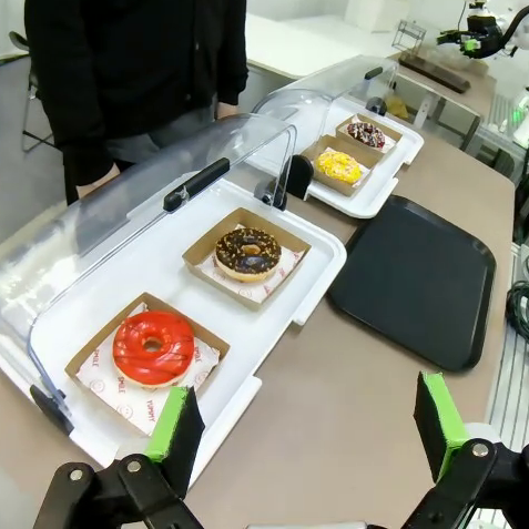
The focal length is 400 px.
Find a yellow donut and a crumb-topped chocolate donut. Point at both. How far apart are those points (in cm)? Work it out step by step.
Yellow donut: at (337, 165), depth ≈ 76.6 cm
Crumb-topped chocolate donut: at (365, 132), depth ≈ 89.3 cm
Difference in the image plane ≈ 14.5 cm
Depth difference = 89.3 - 76.6 = 12.7 cm
Distance = sqrt(difference in the image plane^2 + depth difference^2) = sqrt(14.5^2 + 12.7^2) = 19.3 cm
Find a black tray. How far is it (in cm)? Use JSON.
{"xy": [416, 276], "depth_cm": 65.4}
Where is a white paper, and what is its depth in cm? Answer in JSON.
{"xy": [141, 404], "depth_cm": 41.2}
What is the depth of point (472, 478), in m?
0.081
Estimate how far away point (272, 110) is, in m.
0.602
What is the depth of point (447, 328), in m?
0.591
